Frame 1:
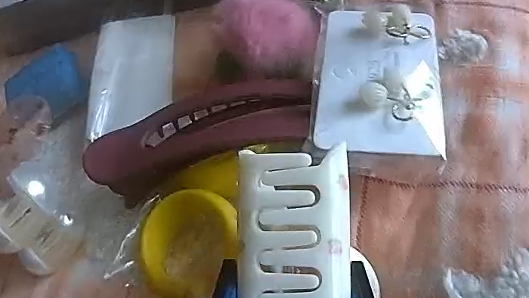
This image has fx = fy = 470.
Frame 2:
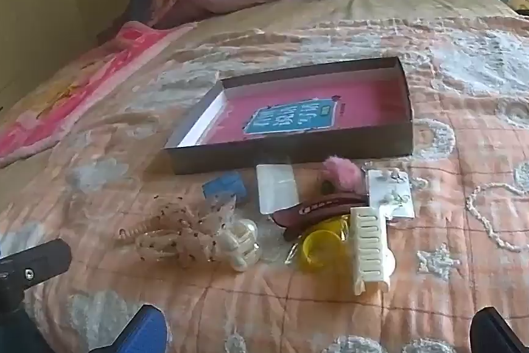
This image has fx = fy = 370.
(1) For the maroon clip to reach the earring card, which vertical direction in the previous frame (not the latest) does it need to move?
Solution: up
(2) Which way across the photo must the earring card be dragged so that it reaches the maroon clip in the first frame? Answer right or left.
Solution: left
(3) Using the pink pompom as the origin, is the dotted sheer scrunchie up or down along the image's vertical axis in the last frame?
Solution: down
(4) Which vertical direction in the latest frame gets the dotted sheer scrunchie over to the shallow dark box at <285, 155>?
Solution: up
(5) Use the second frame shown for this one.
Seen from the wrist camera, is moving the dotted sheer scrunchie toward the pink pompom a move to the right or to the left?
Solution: right
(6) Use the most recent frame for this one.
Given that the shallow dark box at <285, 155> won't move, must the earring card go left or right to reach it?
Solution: left
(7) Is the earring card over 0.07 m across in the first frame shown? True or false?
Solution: false
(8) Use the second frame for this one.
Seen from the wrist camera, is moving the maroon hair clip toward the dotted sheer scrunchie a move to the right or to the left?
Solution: left
